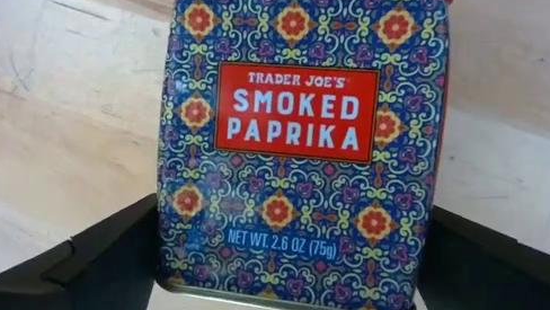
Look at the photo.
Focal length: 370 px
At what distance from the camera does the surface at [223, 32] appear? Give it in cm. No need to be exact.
Roughly 8 cm from the viewpoint.
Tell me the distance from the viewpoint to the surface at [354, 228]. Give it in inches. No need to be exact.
The depth is 3 in.
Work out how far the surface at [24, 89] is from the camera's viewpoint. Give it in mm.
139 mm, roughly.
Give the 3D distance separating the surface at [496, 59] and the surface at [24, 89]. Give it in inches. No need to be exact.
I get 7 in.
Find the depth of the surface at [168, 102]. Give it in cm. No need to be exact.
That's 9 cm.
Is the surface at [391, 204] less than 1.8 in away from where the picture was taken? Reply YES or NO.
NO
